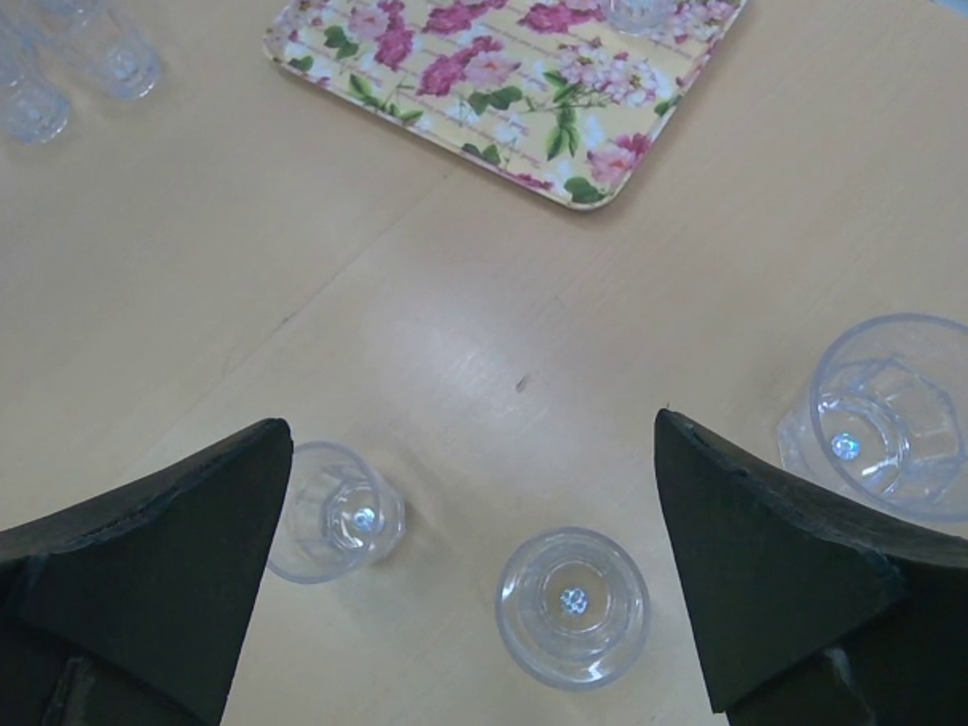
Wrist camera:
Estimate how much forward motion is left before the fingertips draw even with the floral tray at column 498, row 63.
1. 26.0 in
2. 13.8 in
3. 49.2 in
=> 2
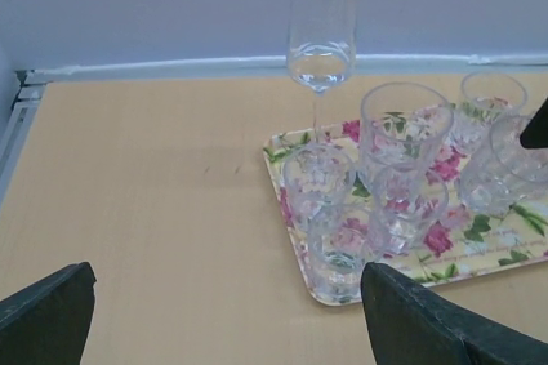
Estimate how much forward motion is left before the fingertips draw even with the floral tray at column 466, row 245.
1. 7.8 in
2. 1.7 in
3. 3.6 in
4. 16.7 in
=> 1
